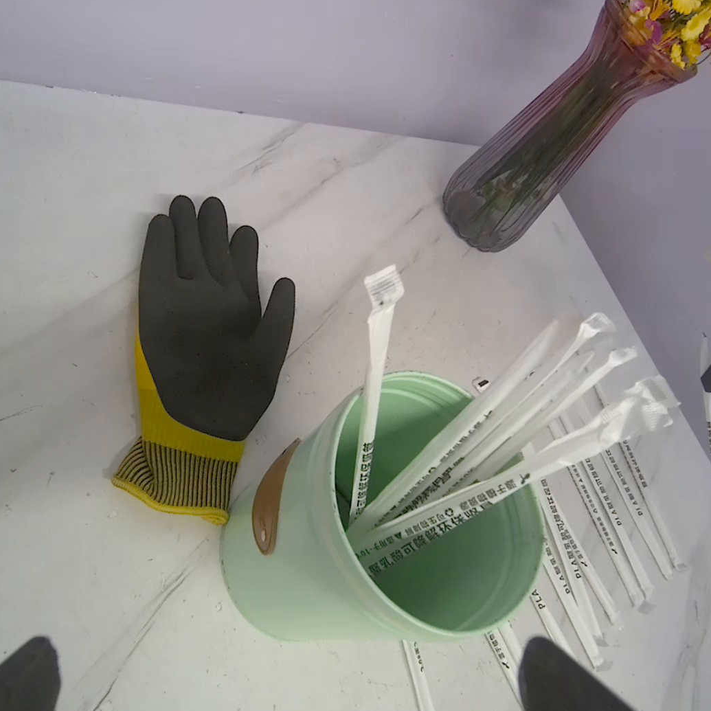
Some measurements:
Suppose the black-and-yellow glove and a cup placed at the exact middle of the image trade positions. Which way does the black-and-yellow glove travel, right or left?
a. left
b. right
Answer:
b
Would turning the camera left swing it toward or away from the black-and-yellow glove?
a. away from
b. toward
Answer:
b
